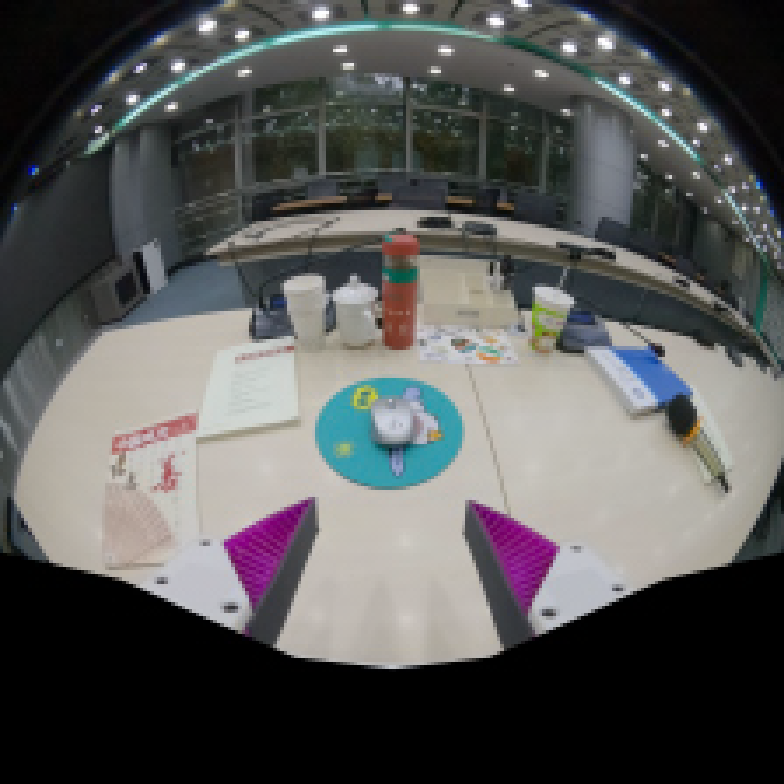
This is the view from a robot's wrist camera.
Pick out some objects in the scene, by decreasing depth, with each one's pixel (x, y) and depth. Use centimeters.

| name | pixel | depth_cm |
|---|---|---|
| beige box | [449, 299] | 69.0 |
| colorful sticker sheet | [439, 344] | 63.3 |
| white ceramic teapot | [355, 306] | 54.3 |
| white paper cup | [551, 306] | 53.2 |
| white paper cup | [306, 299] | 52.8 |
| white notepad | [250, 383] | 52.1 |
| blue white book | [638, 379] | 51.8 |
| red thermos bottle | [397, 250] | 48.9 |
| round teal mouse pad | [341, 435] | 44.4 |
| silver computer mouse | [390, 418] | 42.7 |

